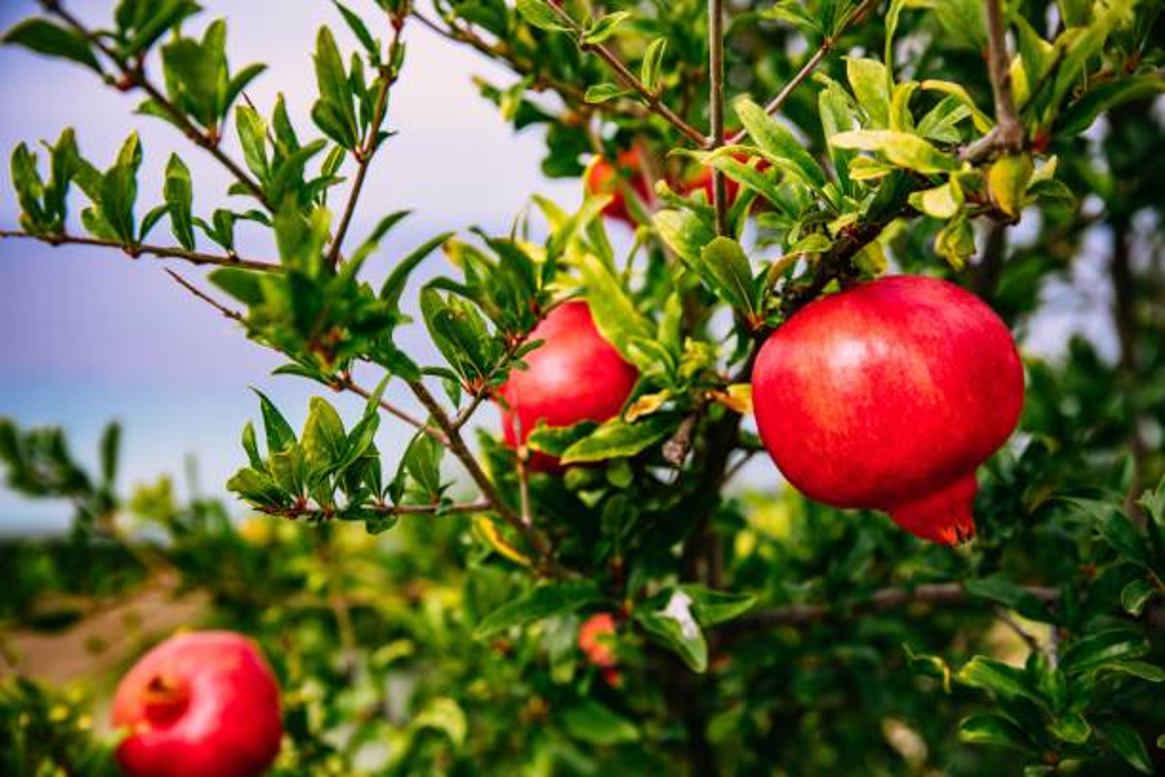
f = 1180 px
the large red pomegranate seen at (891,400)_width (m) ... 0.084
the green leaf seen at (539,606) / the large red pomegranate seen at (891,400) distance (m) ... 0.181
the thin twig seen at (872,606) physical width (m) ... 0.007
